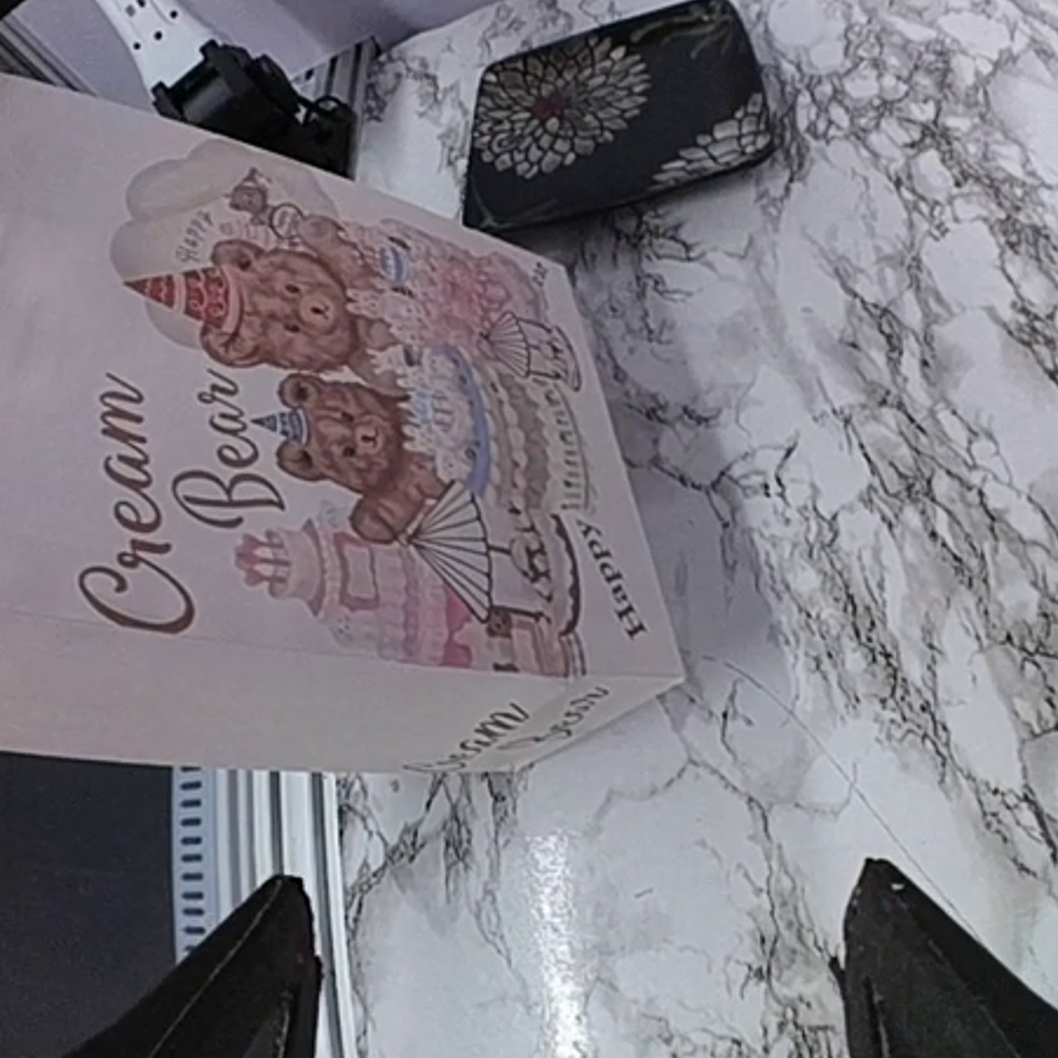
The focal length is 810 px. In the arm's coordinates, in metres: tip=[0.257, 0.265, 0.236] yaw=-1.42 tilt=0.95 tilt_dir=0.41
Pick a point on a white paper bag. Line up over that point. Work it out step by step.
White paper bag: at (233, 465)
Spot straight below the gripper: (775, 884)
Error right in the image ≈ -0.114 m
Error up in the image ≈ 0.111 m
Image right, in the arm's axes = (cos(yaw), sin(yaw)) = (cos(-1.42), sin(-1.42)) = (0.150, -0.989)
Image up, in the arm's axes = (-sin(yaw), cos(yaw)) = (0.989, 0.150)
Move = error right × image right + error up × image up = -0.114 × (0.150, -0.989) + 0.111 × (0.989, 0.150) = (0.093, 0.129) m
Target = tip + move = (0.257, 0.265) + (0.093, 0.129) = (0.350, 0.394) m
Length of the move = √(0.093² + 0.129²) = 0.159 m
Lined up before moving (within 0.02 m)? 0.159 ≥ 0.02, so no
